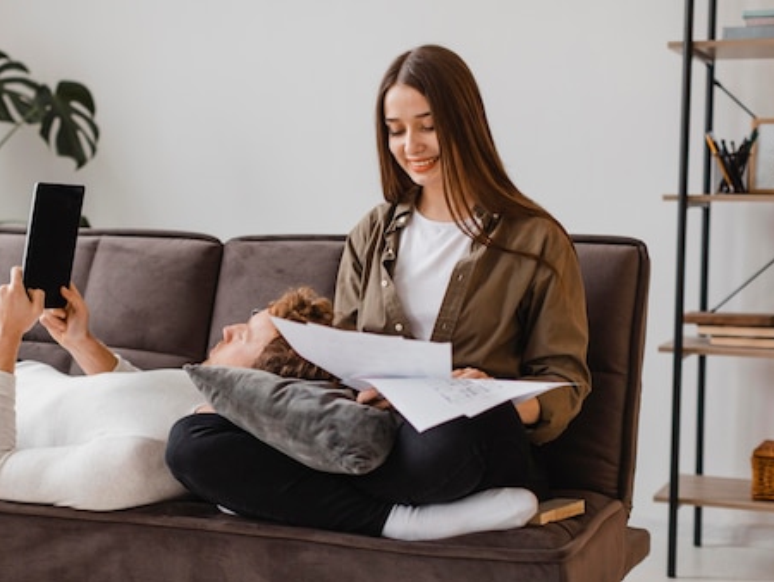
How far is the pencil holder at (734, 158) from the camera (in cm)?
343.6
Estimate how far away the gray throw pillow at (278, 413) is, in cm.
206.1
